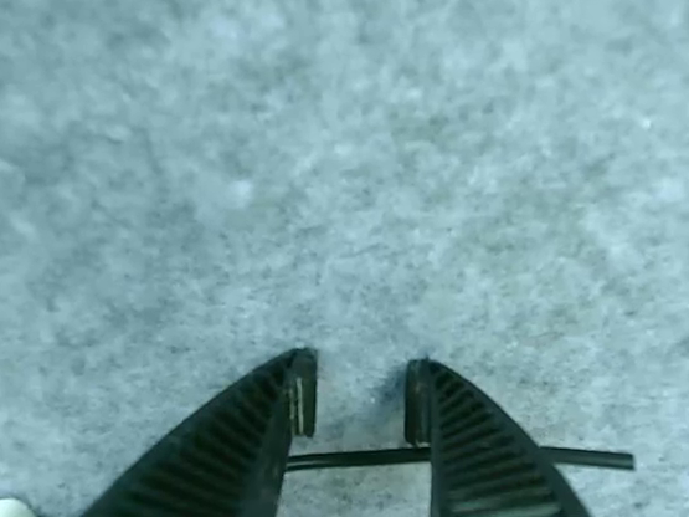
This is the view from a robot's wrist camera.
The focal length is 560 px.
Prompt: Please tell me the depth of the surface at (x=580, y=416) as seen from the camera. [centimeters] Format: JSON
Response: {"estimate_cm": 12.7}

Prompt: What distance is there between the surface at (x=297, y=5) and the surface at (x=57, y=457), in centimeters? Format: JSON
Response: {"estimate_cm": 11.2}

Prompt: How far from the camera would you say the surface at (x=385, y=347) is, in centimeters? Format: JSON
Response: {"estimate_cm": 11.6}

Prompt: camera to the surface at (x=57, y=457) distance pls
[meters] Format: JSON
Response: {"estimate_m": 0.130}

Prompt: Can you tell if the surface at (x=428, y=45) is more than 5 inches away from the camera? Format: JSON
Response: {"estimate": false}

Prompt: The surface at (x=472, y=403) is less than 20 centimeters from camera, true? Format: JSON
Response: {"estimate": true}

